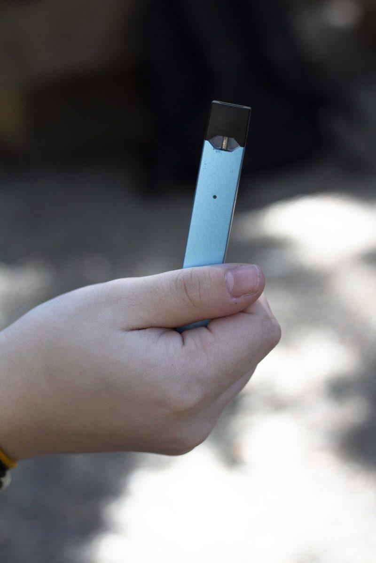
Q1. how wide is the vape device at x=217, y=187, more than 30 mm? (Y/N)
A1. N

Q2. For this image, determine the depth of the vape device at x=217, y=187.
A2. Looking through the camera, the vape device at x=217, y=187 is about 391 mm away.

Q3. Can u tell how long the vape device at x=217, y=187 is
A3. Tip to tip, the vape device at x=217, y=187 measures about 87 mm.

